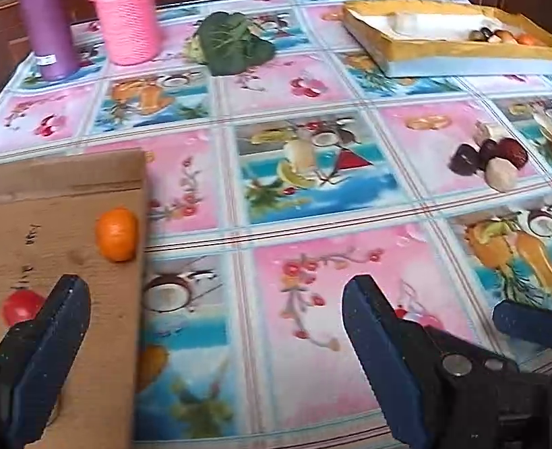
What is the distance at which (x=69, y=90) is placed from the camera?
1.511 ft

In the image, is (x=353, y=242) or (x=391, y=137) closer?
(x=353, y=242)

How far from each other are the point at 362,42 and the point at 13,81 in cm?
48.9

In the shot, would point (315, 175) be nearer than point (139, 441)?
No

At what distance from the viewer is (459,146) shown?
32.7 cm

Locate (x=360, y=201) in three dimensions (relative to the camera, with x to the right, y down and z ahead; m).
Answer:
(0.065, -0.016, 0.311)

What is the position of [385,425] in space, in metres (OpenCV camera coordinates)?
(0.059, 0.105, 0.194)

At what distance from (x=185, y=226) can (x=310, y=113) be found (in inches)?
6.89

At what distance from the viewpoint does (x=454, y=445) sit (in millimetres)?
59

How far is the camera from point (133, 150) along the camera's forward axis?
301 mm

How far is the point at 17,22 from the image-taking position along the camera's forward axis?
42.99 inches

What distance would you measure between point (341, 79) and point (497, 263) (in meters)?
0.276

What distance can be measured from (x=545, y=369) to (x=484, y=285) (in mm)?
73

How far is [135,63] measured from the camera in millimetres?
497

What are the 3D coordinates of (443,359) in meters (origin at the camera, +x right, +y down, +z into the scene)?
(0.037, 0.030, 0.081)

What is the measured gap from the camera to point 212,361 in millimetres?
224

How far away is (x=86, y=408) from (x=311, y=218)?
19.6 cm

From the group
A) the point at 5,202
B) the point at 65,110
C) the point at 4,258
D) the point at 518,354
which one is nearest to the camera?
the point at 518,354

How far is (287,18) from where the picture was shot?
0.570 meters

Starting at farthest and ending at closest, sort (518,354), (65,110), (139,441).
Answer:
(65,110) → (518,354) → (139,441)

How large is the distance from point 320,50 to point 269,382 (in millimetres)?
428

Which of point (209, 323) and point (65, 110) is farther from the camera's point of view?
point (65, 110)

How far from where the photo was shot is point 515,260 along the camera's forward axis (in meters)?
0.263
